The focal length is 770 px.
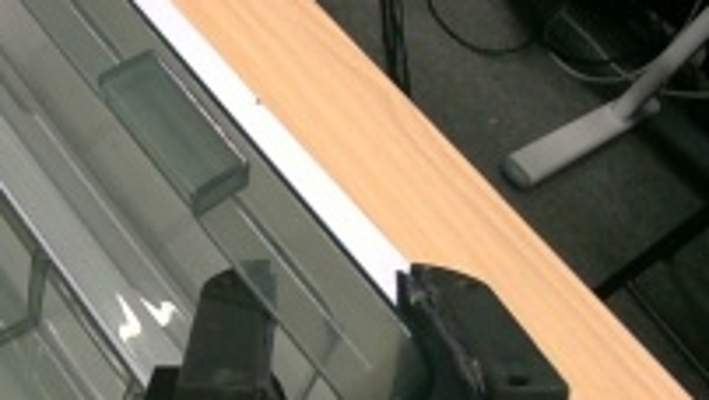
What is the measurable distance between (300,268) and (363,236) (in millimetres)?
217

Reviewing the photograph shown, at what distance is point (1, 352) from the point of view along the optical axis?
228 mm

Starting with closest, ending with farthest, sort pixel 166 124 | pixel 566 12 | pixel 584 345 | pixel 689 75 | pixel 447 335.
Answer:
pixel 447 335
pixel 166 124
pixel 584 345
pixel 689 75
pixel 566 12

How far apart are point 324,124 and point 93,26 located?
10.39 inches

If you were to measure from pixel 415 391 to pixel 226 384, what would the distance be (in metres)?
0.028

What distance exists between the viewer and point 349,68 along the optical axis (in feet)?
1.376

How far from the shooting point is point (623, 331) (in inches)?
15.01

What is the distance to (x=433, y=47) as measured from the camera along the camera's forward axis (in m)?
1.571

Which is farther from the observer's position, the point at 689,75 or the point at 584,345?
the point at 689,75

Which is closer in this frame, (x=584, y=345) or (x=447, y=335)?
(x=447, y=335)

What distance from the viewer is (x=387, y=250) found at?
12.57 inches

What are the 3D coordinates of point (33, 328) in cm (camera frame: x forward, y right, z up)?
(23.6, -10.4, -4.1)

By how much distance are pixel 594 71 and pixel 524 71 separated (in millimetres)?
181

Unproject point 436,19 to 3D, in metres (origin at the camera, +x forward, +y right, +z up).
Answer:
(1.628, 0.163, 0.364)

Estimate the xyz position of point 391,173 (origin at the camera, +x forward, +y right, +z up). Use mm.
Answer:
(384, 17, 12)

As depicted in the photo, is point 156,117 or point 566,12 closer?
point 156,117

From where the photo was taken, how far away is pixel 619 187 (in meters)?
1.533

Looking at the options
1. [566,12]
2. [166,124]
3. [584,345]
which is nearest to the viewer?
[166,124]

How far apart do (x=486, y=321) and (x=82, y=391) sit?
17.6 cm

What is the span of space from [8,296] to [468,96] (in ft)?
4.394

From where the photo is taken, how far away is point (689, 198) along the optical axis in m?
1.600

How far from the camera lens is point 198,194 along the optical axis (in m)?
0.111

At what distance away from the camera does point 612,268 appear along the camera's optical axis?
4.570 feet
